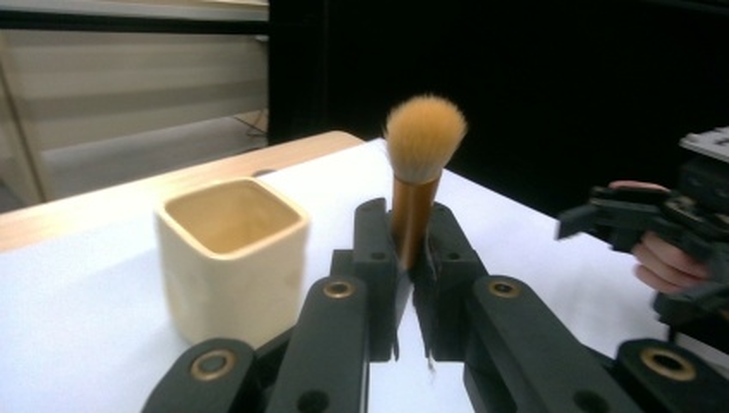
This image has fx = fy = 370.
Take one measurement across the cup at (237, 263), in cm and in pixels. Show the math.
Real size ~ 9.5 cm
Edges: (164, 274), (304, 254)
Size in the image = sqrt((304 - 164)**2 + (274 - 254)**2) = 141 px
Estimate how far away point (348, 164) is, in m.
0.598
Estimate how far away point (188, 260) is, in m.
0.225
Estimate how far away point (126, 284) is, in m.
0.319
